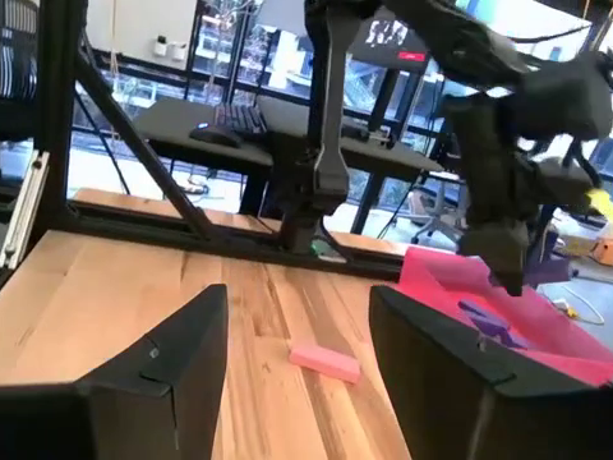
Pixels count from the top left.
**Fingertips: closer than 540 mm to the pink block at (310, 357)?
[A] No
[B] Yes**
[B] Yes

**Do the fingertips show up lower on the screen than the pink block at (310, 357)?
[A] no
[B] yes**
[A] no

